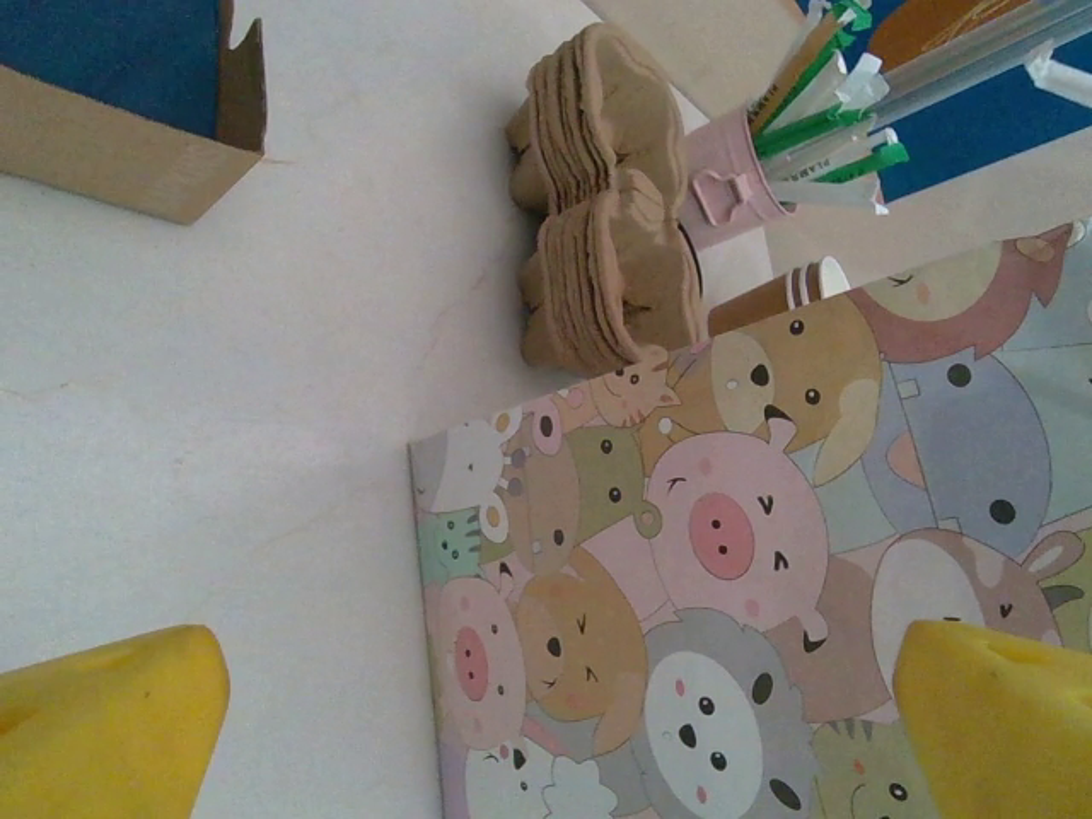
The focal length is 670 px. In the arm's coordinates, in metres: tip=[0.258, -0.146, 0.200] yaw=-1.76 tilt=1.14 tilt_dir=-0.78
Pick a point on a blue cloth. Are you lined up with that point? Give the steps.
Blue cloth: pixel (142, 58)
Where the gripper would land if it went straight down: (87, 681)
Gap right in the picture ≈ -0.039 m (measured in the arm's xy plane; from this camera angle, the point appears right of the landing spot)
Gap up in the picture ≈ 0.213 m
Picture right, in the arm's axes = (cos(yaw), sin(yaw)) = (cos(-1.76), sin(-1.76)) = (-0.188, -0.982)
Picture up, in the arm's axes = (-sin(yaw), cos(yaw)) = (0.982, -0.188)
Move = gap right × picture right + gap up × picture up = -0.039 × (-0.188, -0.982) + 0.213 × (0.982, -0.188) = (0.216, -0.002) m
New position = tip + move = (0.258, -0.146) + (0.216, -0.002) = (0.474, -0.148) m
Distance to move = √(0.216² + (-0.002)²) = 0.216 m
Lined up (within 0.02 m)? 0.216 ≥ 0.02, so no
